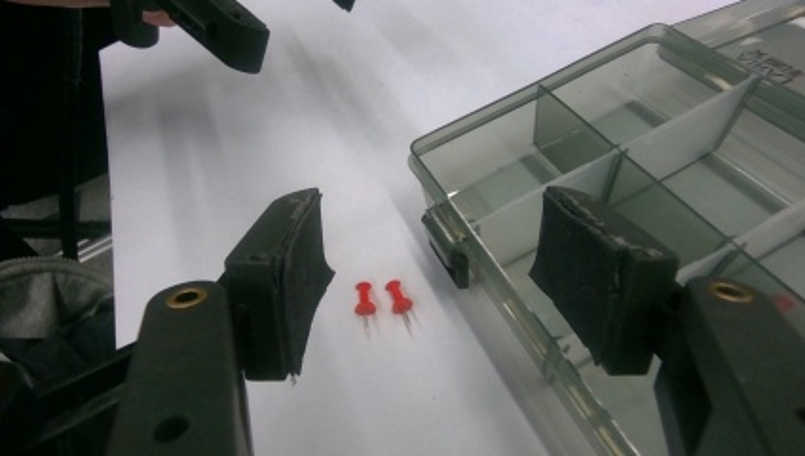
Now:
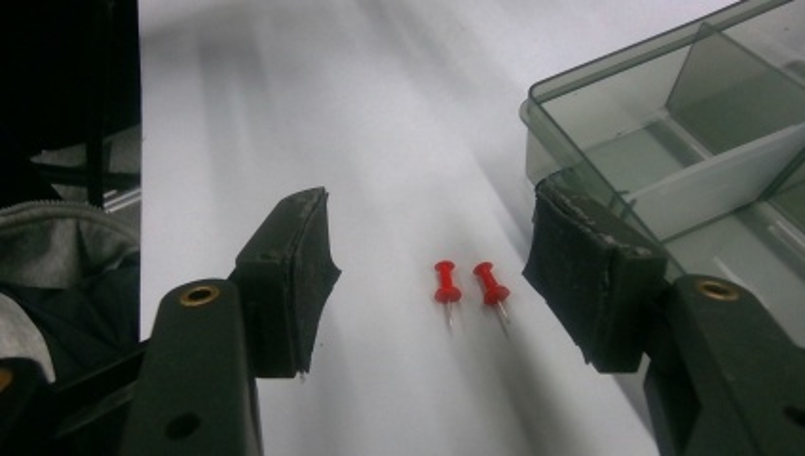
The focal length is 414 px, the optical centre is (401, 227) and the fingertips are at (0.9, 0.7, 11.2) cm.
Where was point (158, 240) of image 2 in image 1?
[129, 284]
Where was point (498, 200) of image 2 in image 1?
[407, 229]
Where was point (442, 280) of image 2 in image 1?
[361, 297]
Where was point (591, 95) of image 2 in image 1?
[473, 140]
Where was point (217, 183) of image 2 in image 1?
[178, 230]
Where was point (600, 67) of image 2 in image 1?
[469, 121]
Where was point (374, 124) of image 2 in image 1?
[308, 172]
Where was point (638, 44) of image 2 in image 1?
[496, 102]
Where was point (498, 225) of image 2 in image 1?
[406, 249]
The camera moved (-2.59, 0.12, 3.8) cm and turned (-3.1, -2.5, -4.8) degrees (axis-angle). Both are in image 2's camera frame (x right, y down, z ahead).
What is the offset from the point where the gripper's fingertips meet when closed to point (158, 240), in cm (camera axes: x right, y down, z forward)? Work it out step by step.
In image 1: (129, 284)
Lens distortion: small
Corrected for the turn = (129, 284) rotated by (3.1, 2.5, 4.8) degrees = (153, 239)
Parallax in x = 153 − 158 = -5 px, too small to triangulate
Depth ≈ 18.4 cm
Right of the camera = (x − centre x) × depth ÷ focal length = (158 − 401) × 18.4 ÷ 414 = -10.8 cm
Down from the camera = (y − centre y) × depth ÷ focal length = (240 − 227) × 18.4 ÷ 414 = 0.6 cm
Offset = (right, down, depth) − fingertips = (-10.8, 0.6, 18.4) − (0.9, 0.7, 11.2) = (-11.7, -0.1, 7.2) cm
Between the fingers? no
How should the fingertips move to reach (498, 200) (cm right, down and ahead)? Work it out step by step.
In image 1: (407, 229)
Lens distortion: small
Corrected for the turn = (407, 229) rotated by (3.1, 2.5, 4.8) degrees = (426, 208)
Parallax in x = 426 − 498 = -72 px
Pixels from centre = 426 − 401 = 25 px
Depth = (focal length × move right − pixels from centre × move ahead) ÷ parallax = (414 × (-2.59) − 25 × 3.8) ÷ (-72) = (-1072.26 − 95) ÷ (-72) = -1167.26 ÷ (-72) = 16.2 cm
Right of the camera = (x − centre x) × depth ÷ focal length = (498 − 401) × 16.2 ÷ 414 = 3.8 cm
Down from the camera = (y − centre y) × depth ÷ focal length = (200 − 227) × 16.2 ÷ 414 = -1.1 cm
Offset = (right, down, depth) − fingertips = (3.8, -1.1, 16.2) − (0.9, 0.7, 11.2) = (2.9, -1.8, 5.0) cm
Between the fingers? no
